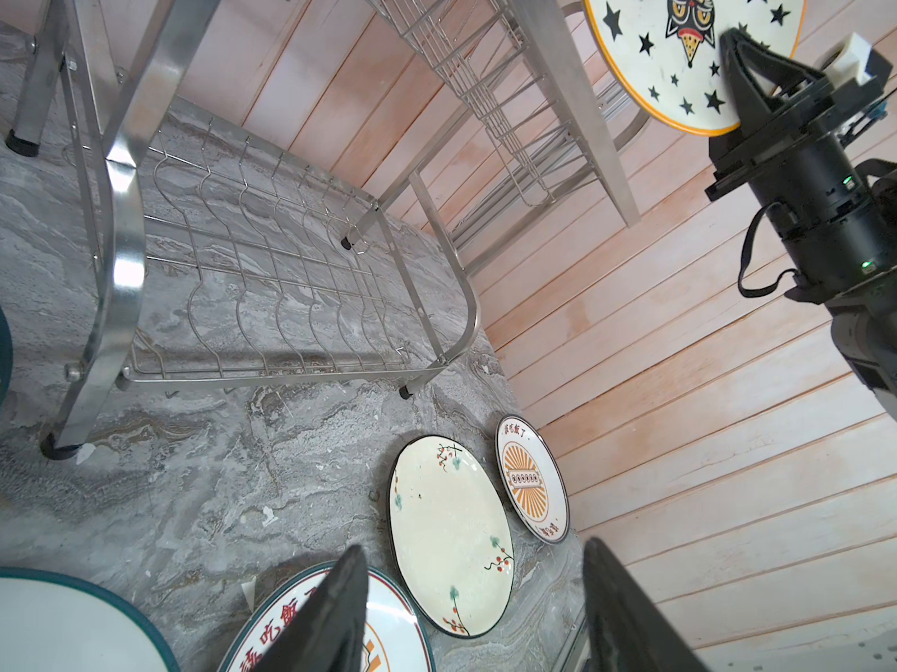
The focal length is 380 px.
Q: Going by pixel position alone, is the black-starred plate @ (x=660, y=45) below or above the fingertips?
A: Above
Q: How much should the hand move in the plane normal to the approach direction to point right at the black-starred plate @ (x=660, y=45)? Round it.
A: 0.12 metres right, 0.14 metres up
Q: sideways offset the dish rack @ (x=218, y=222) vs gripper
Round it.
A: 0.26 metres left
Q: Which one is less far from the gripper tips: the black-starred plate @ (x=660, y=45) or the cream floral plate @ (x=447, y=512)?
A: The black-starred plate
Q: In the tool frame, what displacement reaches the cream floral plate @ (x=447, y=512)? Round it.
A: 0.03 metres left, 0.27 metres down, 0.24 metres forward
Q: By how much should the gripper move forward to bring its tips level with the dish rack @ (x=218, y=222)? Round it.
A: 0.34 metres
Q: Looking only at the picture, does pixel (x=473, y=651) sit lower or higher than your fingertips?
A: Lower
